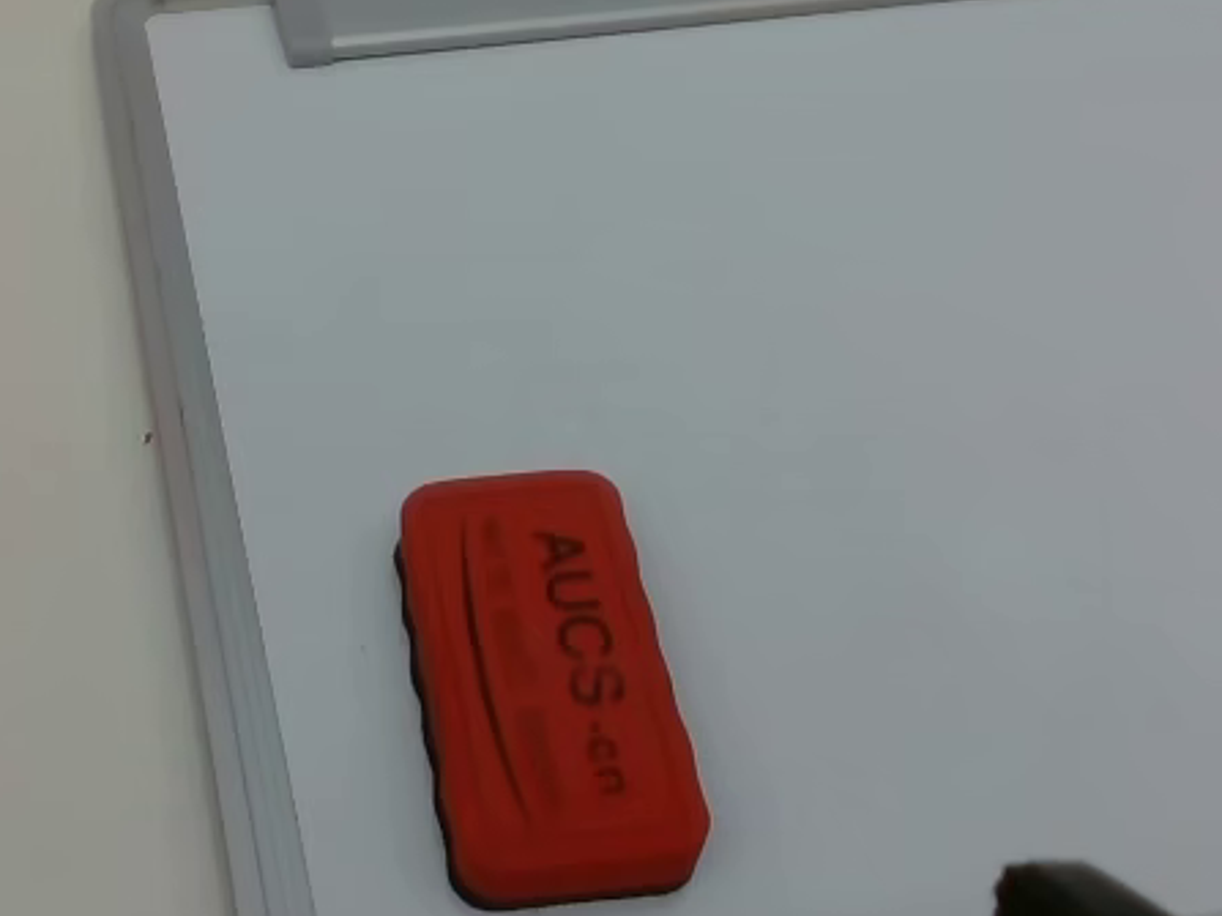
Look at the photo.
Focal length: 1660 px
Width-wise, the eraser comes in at 6 cm.
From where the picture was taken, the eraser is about 39 cm away.
